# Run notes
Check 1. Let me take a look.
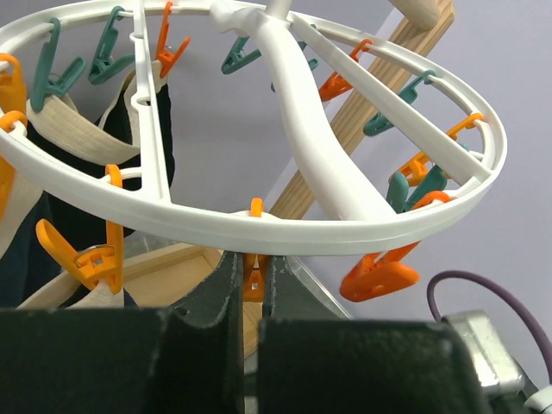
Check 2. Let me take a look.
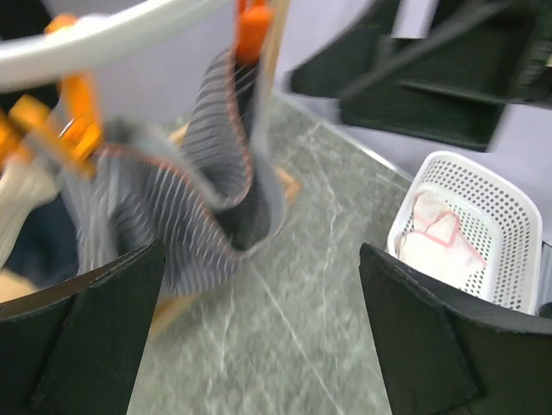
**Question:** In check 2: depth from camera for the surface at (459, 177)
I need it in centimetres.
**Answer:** approximately 70 cm

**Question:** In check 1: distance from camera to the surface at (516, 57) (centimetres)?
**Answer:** approximately 59 cm

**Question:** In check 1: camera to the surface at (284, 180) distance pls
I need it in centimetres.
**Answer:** approximately 92 cm

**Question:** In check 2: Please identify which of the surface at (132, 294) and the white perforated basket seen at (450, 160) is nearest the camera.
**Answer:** the surface at (132, 294)

